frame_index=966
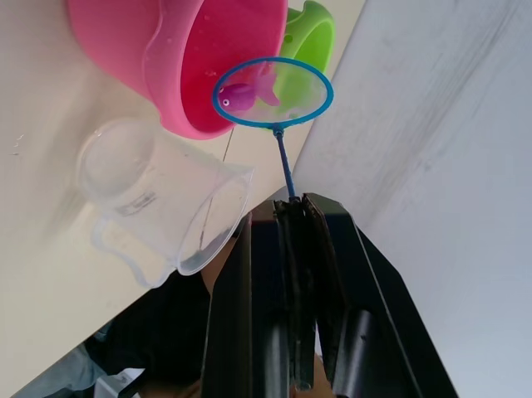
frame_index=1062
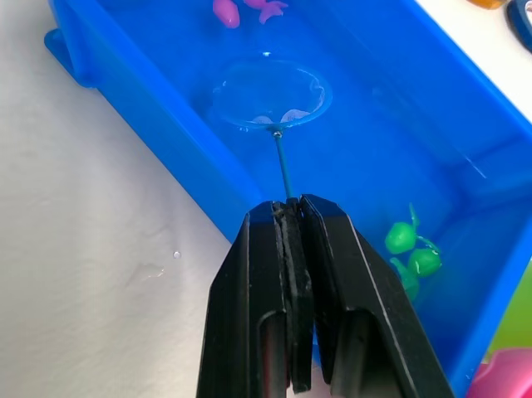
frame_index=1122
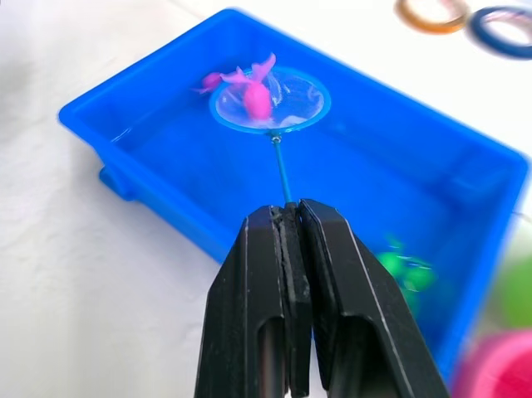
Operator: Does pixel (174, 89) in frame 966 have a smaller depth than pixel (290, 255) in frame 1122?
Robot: no
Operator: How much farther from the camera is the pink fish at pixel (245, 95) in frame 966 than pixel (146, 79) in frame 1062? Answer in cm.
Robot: 6.6 centimetres
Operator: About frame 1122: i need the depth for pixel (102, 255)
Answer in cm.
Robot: 26.1 centimetres
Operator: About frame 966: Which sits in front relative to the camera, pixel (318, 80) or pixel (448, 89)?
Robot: pixel (318, 80)
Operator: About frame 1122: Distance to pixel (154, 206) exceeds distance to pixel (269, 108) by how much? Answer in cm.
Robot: 7.0 centimetres
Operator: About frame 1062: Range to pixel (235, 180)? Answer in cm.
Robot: 13.9 centimetres
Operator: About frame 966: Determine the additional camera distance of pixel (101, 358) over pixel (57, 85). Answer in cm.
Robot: 64.0 centimetres
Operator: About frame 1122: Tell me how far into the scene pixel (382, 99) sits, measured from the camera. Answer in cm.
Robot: 28.1 centimetres
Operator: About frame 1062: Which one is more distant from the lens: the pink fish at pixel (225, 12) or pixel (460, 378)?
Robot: the pink fish at pixel (225, 12)
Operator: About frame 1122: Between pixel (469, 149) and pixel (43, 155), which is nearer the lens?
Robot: pixel (469, 149)
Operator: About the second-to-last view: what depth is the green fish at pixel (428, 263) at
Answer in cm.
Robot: 21.2 centimetres
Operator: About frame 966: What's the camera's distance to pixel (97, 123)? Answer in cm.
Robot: 25.4 centimetres
